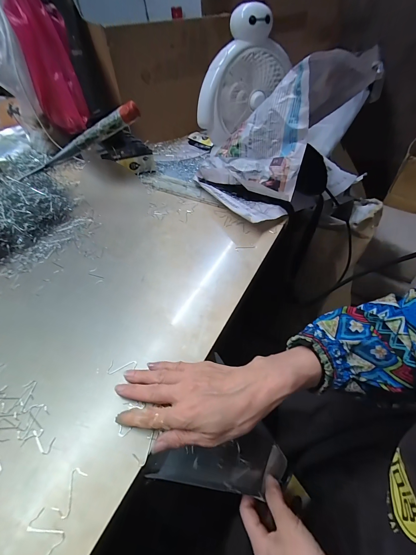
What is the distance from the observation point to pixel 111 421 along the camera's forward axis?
284 millimetres

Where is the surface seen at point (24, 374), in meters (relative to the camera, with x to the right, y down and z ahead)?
(-0.231, 0.123, 0.322)

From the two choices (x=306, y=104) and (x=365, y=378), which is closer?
(x=365, y=378)

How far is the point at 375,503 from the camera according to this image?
292 mm

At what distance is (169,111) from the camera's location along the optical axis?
807mm

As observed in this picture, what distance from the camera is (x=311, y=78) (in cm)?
43.6

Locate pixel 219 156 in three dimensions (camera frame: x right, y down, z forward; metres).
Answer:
(0.025, -0.261, 0.551)

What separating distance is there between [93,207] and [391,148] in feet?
4.57

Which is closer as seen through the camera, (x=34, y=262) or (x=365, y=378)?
(x=365, y=378)

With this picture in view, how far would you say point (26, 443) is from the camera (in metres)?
0.27

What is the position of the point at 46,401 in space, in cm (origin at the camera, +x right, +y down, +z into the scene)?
(-19.0, 14.6, 30.0)

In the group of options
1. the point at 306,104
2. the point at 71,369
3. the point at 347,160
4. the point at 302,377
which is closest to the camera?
the point at 302,377

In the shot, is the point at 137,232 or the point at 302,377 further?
the point at 137,232

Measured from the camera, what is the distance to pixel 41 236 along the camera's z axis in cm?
49.0

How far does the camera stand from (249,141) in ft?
1.61

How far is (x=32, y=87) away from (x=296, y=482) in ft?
2.90

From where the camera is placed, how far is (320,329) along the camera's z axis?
298 millimetres

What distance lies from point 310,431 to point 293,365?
252 mm

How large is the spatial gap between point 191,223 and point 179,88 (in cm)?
51.0

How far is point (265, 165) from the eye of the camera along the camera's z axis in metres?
0.50

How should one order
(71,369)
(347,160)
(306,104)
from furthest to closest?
(347,160) > (306,104) > (71,369)

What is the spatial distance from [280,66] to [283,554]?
2.870 ft

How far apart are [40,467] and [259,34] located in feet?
2.58
